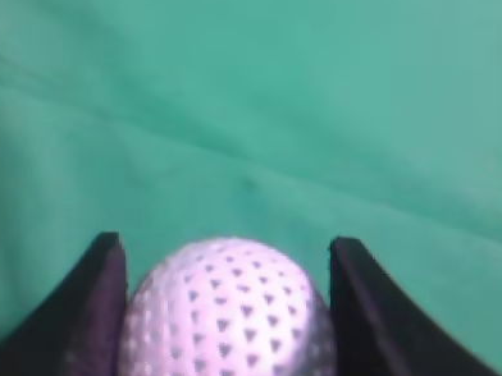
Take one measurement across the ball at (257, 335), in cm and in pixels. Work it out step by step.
Actual size ≈ 3.4 cm
Opposite edges: (123, 335), (332, 335)
Size in the image = 332 - 123 = 209 px
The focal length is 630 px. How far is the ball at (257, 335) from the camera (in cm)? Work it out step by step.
Depth = focal length · actual size / size in the image = 630 · 3.4 / 209 = 10.2 cm
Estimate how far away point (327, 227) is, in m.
0.247
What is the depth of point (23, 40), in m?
0.247
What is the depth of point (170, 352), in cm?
9.8
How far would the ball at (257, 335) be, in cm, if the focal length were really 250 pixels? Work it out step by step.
Depth = focal length · actual size / size in the image = 250 · 3.4 / 209 = 4.1 cm
